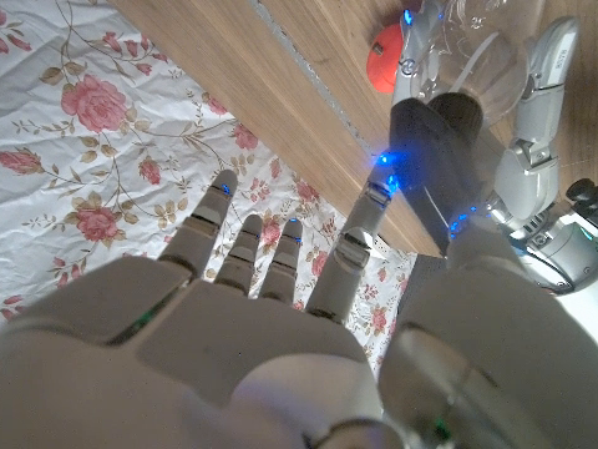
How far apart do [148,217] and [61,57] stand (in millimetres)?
243

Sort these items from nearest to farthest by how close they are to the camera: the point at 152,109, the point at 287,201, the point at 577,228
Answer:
the point at 577,228 → the point at 152,109 → the point at 287,201

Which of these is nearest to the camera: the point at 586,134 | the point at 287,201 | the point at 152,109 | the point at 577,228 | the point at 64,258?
the point at 577,228

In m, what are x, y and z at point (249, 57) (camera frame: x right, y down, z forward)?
(-0.073, -0.229, 0.427)

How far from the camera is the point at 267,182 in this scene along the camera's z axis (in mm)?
661

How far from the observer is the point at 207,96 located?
0.566 metres

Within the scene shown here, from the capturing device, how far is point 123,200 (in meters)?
0.488

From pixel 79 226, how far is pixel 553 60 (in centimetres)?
58.4

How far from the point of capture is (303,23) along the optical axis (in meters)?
0.337

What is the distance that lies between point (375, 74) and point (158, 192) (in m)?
0.414

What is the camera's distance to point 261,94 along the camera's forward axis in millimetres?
496

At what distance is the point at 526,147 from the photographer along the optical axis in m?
0.186

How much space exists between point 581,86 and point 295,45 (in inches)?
12.19

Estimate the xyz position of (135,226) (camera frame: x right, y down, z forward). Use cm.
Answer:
(-28.7, 0.4, 49.6)

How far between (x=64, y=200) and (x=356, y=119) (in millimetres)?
471

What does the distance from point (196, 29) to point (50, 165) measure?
28.5 cm

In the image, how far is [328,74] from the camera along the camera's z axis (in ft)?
1.279

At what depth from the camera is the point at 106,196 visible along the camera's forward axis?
0.476 metres

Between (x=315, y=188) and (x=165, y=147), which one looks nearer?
(x=165, y=147)

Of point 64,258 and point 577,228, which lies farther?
point 64,258

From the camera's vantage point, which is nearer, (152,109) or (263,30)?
(263,30)

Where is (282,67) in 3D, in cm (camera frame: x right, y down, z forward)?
(-2.5, -21.1, 41.7)

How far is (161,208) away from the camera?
0.520 m
